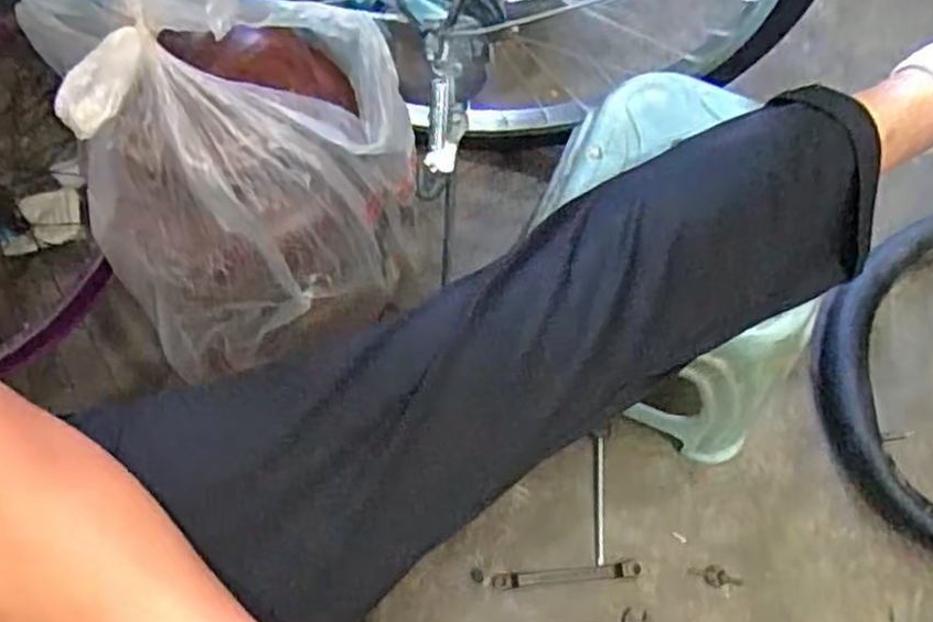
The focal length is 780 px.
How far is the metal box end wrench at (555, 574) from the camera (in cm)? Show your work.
Opposite edges: (487, 583), (641, 568)
True span across the line of sight: about 14.9 cm
Span in pixels = sqrt((641 - 487)^2 + (583 - 568)^2) = 155 px
Distance = focal length * true span / span in pixels = 780 * 14.9 / 155 = 75.0 cm
